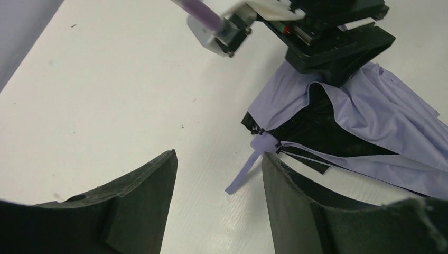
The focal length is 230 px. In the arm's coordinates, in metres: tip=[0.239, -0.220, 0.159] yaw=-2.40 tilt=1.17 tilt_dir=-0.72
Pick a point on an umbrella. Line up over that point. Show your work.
Umbrella: at (369, 117)
Going straight down, the gripper lands at: (256, 173)
Offset right in the picture ≈ 0.123 m
Offset up in the picture ≈ 0.049 m
Picture right, in the arm's axes = (cos(yaw), sin(yaw)) = (cos(-2.40), sin(-2.40)) = (-0.737, -0.675)
Picture up, in the arm's axes = (-sin(yaw), cos(yaw)) = (0.675, -0.737)
Move = offset right · picture right + offset up · picture up = 0.123 · (-0.737, -0.675) + 0.049 · (0.675, -0.737) = (-0.058, -0.119) m
Goal = tip + move = (0.239, -0.220) + (-0.058, -0.119) = (0.181, -0.339) m
Distance to move = √((-0.058)² + (-0.119)²) = 0.132 m
Already lined up (within 0.02 m)? 0.132 ≥ 0.02, so no
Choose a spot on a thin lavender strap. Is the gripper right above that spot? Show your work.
Thin lavender strap: at (242, 172)
Going straight down, the gripper lands at: (256, 173)
Offset right in the picture ≈ -0.015 m
Offset up in the picture ≈ 0.001 m
Picture right, in the arm's axes = (cos(yaw), sin(yaw)) = (cos(-2.40), sin(-2.40)) = (-0.737, -0.675)
Picture up, in the arm's axes = (-sin(yaw), cos(yaw)) = (0.675, -0.737)
Move = offset right · picture right + offset up · picture up = -0.015 · (-0.737, -0.675) + 0.001 · (0.675, -0.737) = (0.012, 0.009) m
Goal = tip + move = (0.239, -0.220) + (0.012, 0.009) = (0.251, -0.211) m
Distance to move = √(0.012² + 0.009²) = 0.015 m
Lined up (within 0.02 m)? 0.015 < 0.02, so yes
